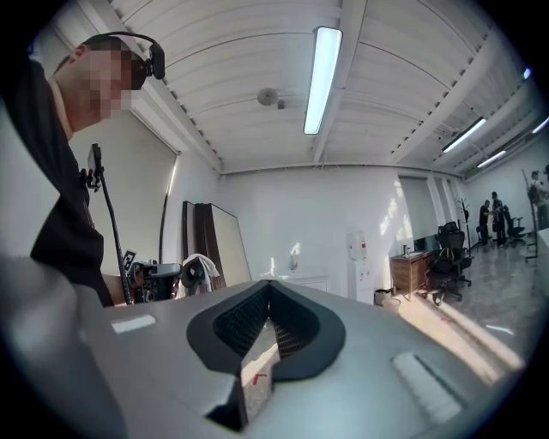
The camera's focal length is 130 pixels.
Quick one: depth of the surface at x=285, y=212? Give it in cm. 246.4cm
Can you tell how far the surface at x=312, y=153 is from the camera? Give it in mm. 2372mm
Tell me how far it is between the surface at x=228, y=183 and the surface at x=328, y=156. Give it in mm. 2210mm
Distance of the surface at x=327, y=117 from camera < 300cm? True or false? true
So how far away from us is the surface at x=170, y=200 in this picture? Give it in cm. 152.3cm
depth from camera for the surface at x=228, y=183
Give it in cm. 274.7cm
